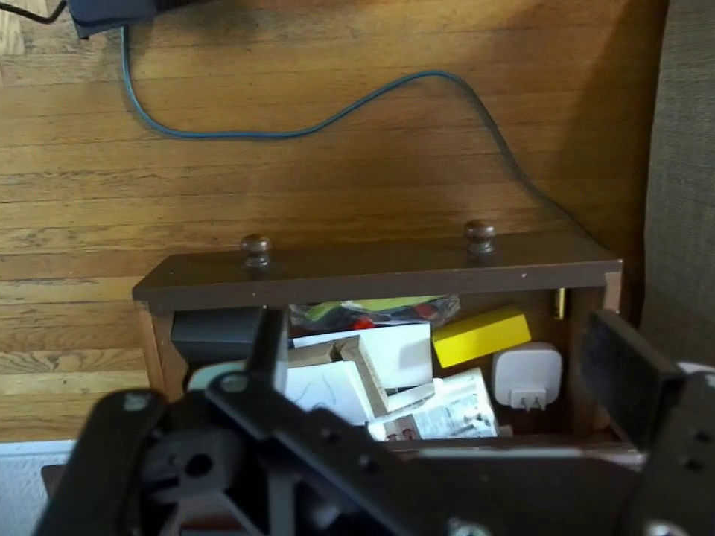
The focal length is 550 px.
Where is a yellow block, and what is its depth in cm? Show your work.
Pixel: (480, 336)
Edge pixels: (434, 350), (526, 321)
Size in the image = √((526 - 434)² + (350 - 321)²) = 96 px
Physical size ≈ 8.2 cm
Depth = focal length × physical size / size in the image = 550 × 8.2 / 96 = 47.0 cm
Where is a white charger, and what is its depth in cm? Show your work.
Pixel: (527, 372)
Edge pixels: (491, 376), (561, 376)
Size in the image = 561 - 491 = 70 px
Physical size ≈ 6.2 cm
Depth = focal length × physical size / size in the image = 550 × 6.2 / 70 = 48.7 cm
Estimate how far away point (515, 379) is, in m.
0.496
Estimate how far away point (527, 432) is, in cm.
51.0
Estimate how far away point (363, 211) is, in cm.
103.3
